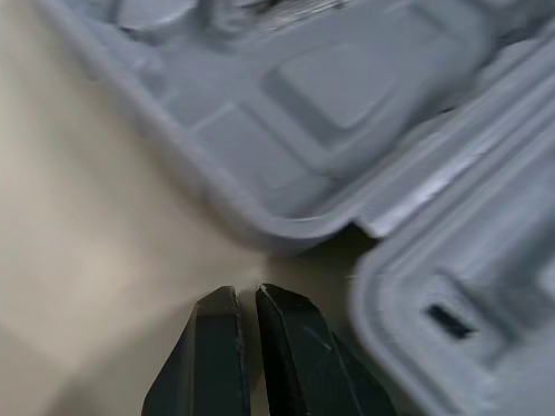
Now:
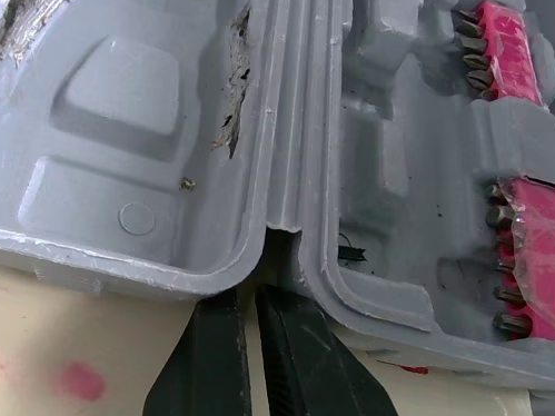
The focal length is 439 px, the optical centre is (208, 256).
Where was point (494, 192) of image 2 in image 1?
out of view
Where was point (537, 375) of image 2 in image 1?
out of view
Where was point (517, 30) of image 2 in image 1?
out of view
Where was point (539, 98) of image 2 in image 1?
out of view
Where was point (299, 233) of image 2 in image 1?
moved
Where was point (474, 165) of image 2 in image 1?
out of view
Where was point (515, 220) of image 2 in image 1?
out of view
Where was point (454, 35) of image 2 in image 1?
out of view
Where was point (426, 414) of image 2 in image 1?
out of view
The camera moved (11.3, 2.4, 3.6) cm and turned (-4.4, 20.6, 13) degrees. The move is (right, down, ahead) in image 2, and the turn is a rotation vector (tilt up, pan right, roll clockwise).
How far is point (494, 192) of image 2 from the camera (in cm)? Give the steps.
In image 1: out of view, so can't triangulate
Estimated depth ≈ 12.5 cm
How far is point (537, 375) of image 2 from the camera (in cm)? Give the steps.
In image 1: out of view, so can't triangulate
Estimated depth ≈ 9.8 cm
